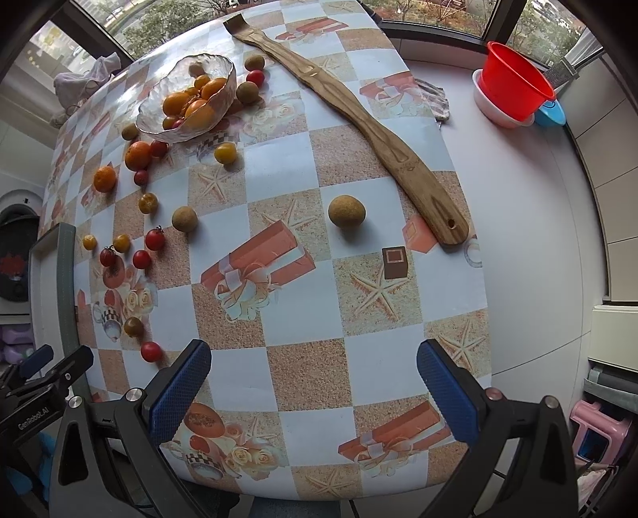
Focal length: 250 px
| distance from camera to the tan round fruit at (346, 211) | 17.5 centimeters. |
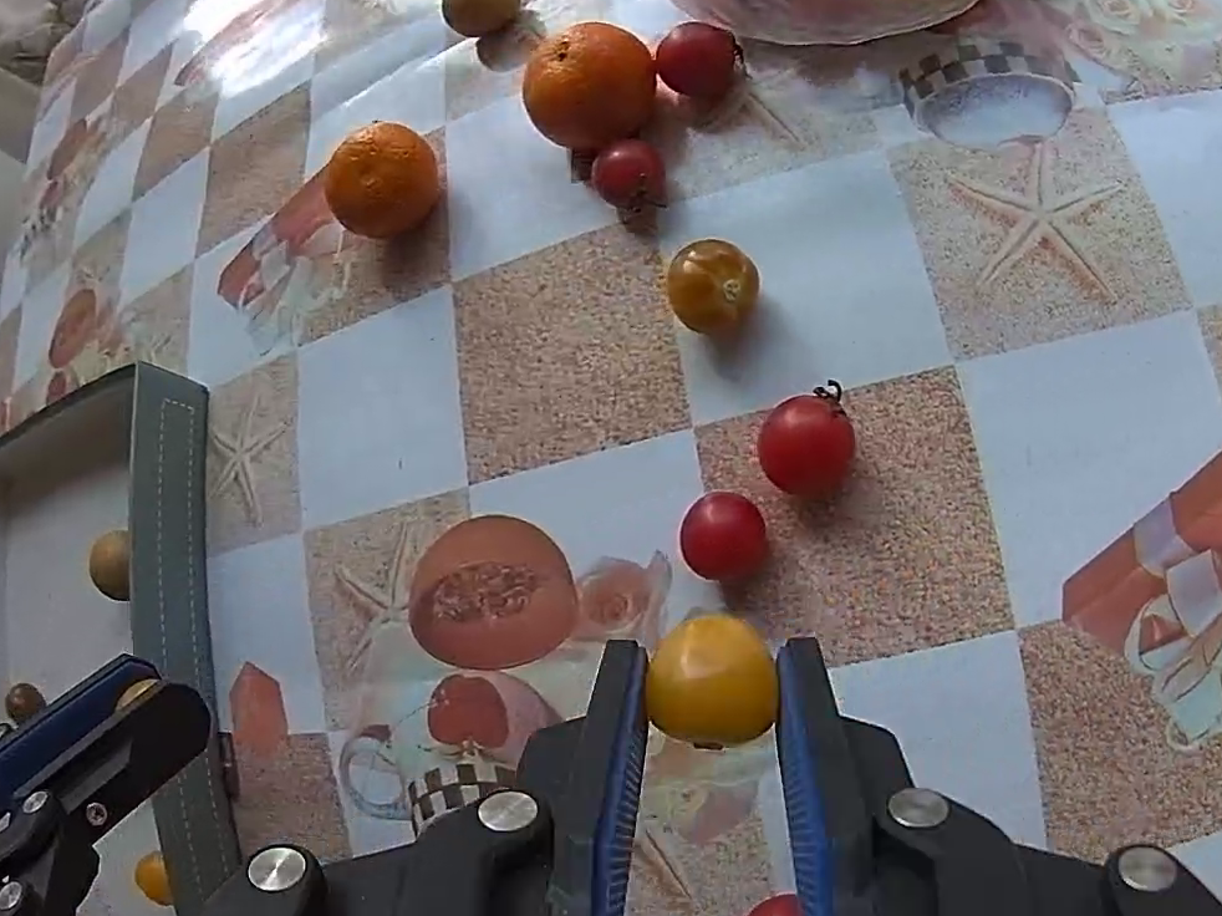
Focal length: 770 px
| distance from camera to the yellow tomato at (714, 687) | 10.5 centimeters. |
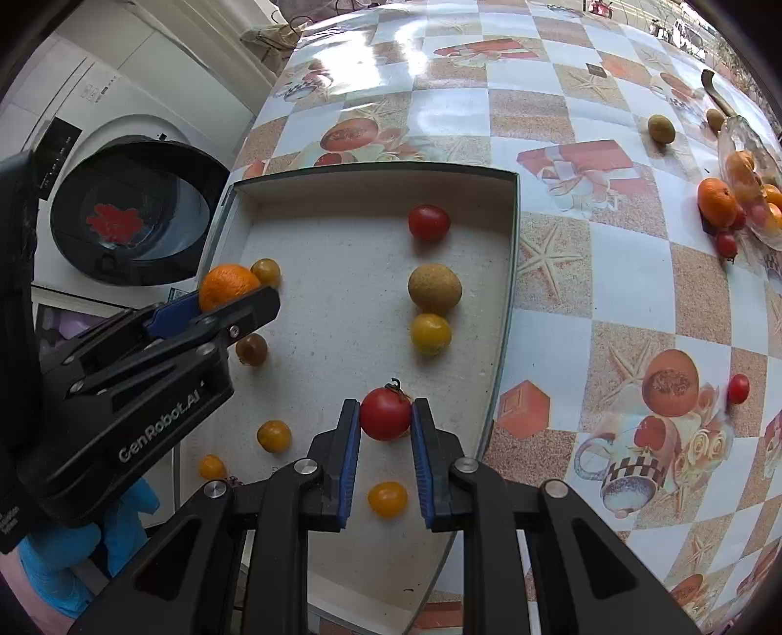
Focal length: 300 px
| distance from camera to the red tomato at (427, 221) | 16.0 centimeters. |
